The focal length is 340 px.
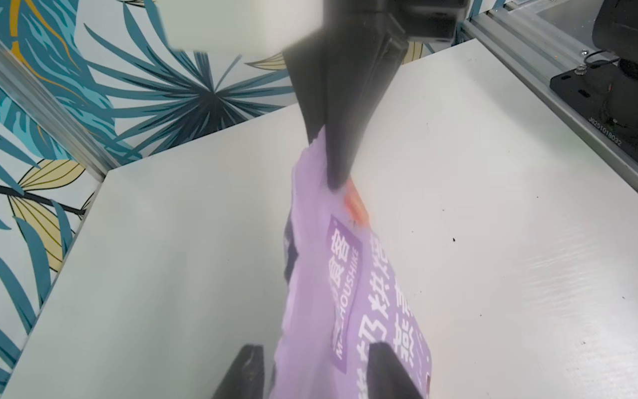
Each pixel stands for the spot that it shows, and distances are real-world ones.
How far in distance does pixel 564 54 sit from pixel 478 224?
28.6cm

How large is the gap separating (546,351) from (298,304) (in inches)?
9.80

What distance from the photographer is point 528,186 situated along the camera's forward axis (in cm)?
35.5

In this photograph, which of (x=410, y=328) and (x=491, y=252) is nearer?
(x=410, y=328)

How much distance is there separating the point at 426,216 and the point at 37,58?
640 mm

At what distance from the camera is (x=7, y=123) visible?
20.36 inches

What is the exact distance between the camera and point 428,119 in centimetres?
45.9

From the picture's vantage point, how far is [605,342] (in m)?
0.262

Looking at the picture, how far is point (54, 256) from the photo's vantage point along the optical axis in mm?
542

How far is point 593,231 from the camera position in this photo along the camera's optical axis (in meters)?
0.309

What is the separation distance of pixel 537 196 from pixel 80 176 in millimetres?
732

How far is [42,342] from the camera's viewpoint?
437 mm

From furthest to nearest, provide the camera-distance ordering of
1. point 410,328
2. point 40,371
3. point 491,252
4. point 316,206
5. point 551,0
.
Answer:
1. point 551,0
2. point 40,371
3. point 491,252
4. point 410,328
5. point 316,206

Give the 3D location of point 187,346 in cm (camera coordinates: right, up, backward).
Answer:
(-14.0, -14.4, -36.9)

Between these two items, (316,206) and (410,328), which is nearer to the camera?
(316,206)

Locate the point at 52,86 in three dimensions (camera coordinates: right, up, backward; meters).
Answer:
(-0.461, 0.184, -0.555)

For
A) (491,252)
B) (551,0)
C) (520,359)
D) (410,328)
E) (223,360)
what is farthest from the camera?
(551,0)

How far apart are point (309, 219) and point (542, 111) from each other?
0.400 meters

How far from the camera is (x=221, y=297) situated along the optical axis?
0.394m

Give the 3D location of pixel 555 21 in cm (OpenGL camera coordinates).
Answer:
(35.9, 25.5, -49.3)

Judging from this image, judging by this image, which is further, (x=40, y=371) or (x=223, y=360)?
(x=40, y=371)

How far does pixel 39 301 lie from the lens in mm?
502

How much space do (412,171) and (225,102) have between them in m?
0.385
